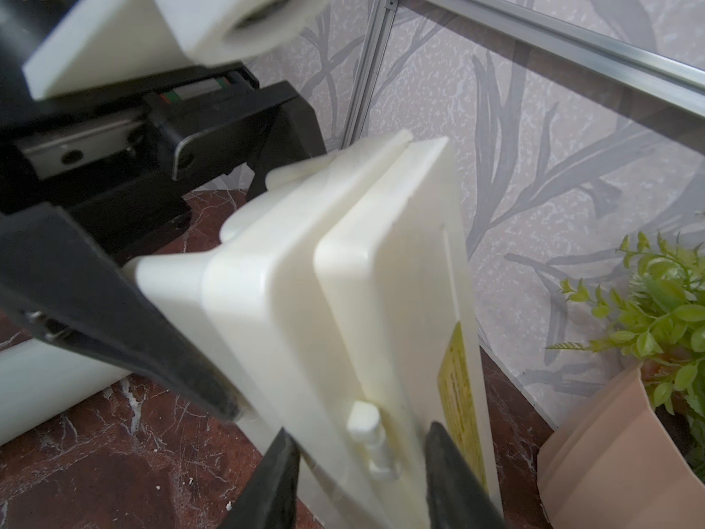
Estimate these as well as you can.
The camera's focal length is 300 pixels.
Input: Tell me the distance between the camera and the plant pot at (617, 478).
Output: about 27.0 cm
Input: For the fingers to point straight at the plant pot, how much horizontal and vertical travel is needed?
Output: 23.4 cm to the right and 19.4 cm down
